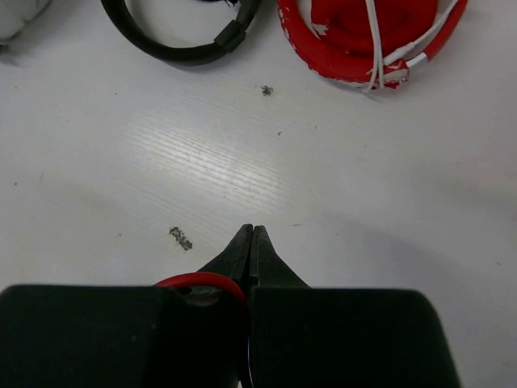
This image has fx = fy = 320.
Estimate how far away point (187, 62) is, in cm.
29.4
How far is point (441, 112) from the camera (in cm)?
27.7
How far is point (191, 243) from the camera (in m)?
0.32
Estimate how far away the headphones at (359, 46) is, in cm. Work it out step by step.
True size ≈ 11.7 cm
Edge pixels: (292, 46), (443, 46)
Apparent size = 443 - 292 = 151 px
Distance from the camera = focal length × true size / apparent size = 320 × 11.7 / 151 = 24.8 cm
